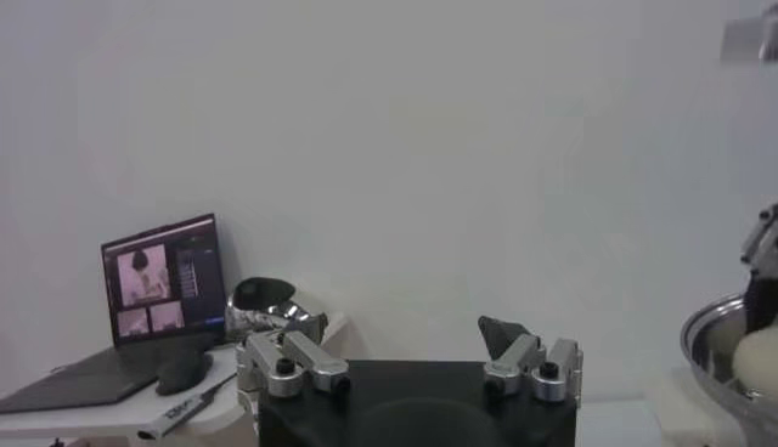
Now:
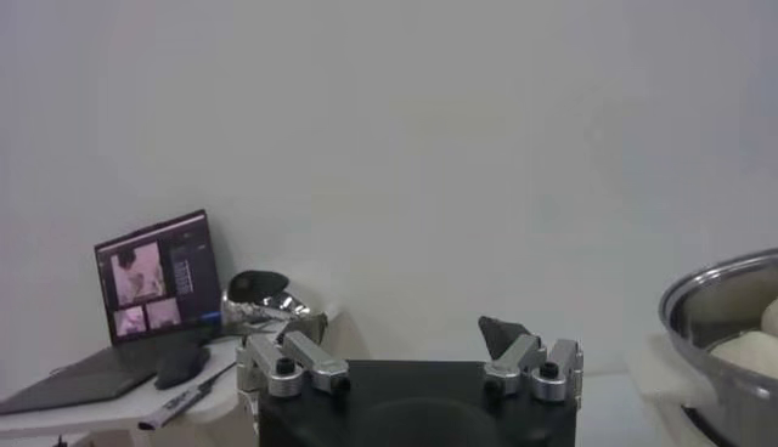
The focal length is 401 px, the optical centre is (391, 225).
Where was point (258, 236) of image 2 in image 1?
[265, 242]
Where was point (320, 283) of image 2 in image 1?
[326, 293]
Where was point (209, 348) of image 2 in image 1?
[212, 354]
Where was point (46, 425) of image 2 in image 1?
[45, 427]
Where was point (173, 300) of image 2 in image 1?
[177, 303]
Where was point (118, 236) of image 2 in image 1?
[125, 236]
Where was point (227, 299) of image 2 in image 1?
[232, 305]
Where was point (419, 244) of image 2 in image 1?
[429, 258]
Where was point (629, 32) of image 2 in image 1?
[650, 52]
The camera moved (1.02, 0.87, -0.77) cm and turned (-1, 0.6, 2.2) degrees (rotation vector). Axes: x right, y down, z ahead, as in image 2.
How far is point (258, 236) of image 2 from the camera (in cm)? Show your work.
Match in image 1: (265, 242)
Lens distortion: small
With the camera's turn undone = (265, 242) rotated by (1, -0.6, -2.2) degrees = (261, 240)
Shift in y = 240 - 236 = 4 px, too small to triangulate
Depth ≈ 84.2 cm
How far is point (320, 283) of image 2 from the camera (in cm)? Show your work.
Match in image 1: (326, 293)
Lens distortion: small
With the camera's turn undone = (326, 293) rotated by (1, -0.6, -2.2) degrees = (324, 288)
Shift in y = 288 - 283 = 5 px, too small to triangulate
Depth ≈ 80.7 cm
